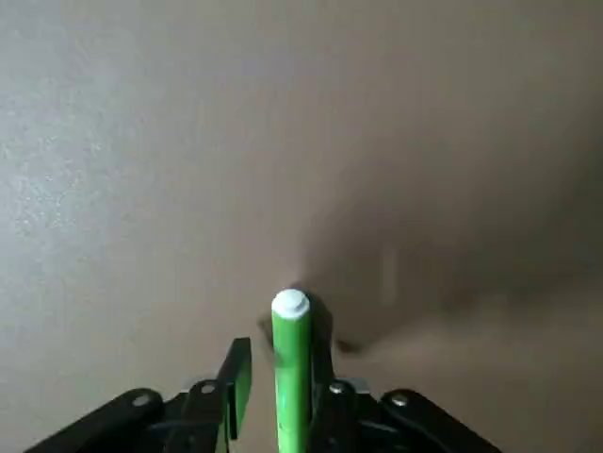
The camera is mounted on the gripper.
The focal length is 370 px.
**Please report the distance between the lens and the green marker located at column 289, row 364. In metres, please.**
0.146 m

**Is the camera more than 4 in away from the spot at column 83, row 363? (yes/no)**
yes

